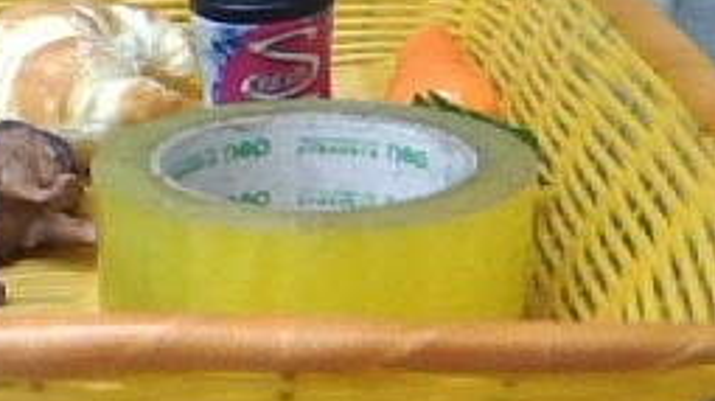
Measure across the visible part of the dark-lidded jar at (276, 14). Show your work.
True size ~ 4.5 cm
Edge pixels: (192, 14), (329, 14)
Size in pixels = 329 - 192 = 137 px
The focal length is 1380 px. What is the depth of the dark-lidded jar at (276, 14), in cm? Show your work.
Depth = focal length * true size / size in pixels = 1380 * 4.5 / 137 = 45.3 cm
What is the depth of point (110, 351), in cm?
24.1
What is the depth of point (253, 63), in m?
0.448
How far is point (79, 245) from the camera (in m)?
0.441
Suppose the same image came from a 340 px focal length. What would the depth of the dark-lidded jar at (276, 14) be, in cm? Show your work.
Depth = focal length * true size / size in pixels = 340 * 4.5 / 137 = 11.2 cm
